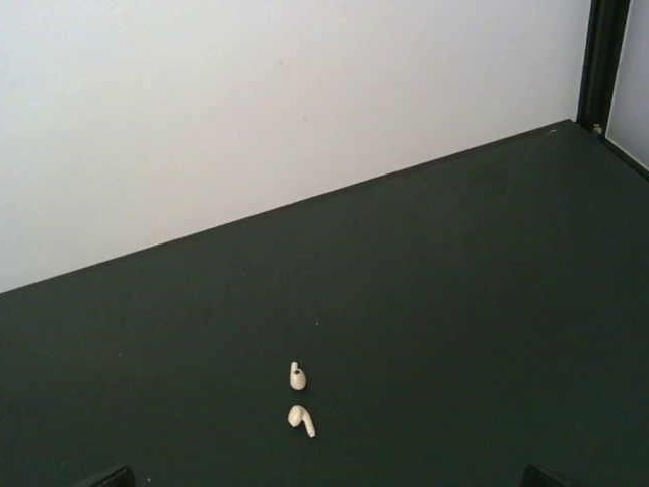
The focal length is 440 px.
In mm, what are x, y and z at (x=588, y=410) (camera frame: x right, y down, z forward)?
(205, 129, 341)

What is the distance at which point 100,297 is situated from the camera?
1.995ft

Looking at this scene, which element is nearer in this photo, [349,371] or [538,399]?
[538,399]

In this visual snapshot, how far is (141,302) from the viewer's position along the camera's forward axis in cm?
57.6

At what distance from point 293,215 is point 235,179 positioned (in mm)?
96

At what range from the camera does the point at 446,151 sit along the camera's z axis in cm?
63.5

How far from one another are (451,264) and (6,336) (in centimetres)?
60.8

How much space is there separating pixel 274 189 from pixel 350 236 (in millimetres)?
147

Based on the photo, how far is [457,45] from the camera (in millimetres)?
540

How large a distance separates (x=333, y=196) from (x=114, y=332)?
0.343m

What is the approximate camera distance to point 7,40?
1.541 ft

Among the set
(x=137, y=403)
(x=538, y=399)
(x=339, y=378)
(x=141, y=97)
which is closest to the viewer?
(x=538, y=399)

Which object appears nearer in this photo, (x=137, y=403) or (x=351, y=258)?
(x=137, y=403)

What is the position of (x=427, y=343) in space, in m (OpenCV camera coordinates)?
(0.098, 0.095, 0.421)

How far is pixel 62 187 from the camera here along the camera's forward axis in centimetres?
59.0

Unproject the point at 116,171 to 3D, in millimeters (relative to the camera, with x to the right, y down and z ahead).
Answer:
(-282, -97, 587)

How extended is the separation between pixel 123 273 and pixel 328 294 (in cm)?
32.7

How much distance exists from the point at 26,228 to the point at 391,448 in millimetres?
587

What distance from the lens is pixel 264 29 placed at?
500mm

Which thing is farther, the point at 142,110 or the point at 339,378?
the point at 142,110

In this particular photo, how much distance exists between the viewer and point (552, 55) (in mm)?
565

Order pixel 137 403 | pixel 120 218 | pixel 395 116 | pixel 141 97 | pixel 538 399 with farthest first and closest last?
pixel 120 218 > pixel 395 116 > pixel 141 97 > pixel 137 403 > pixel 538 399

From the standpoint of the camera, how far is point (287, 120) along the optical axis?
0.572 metres
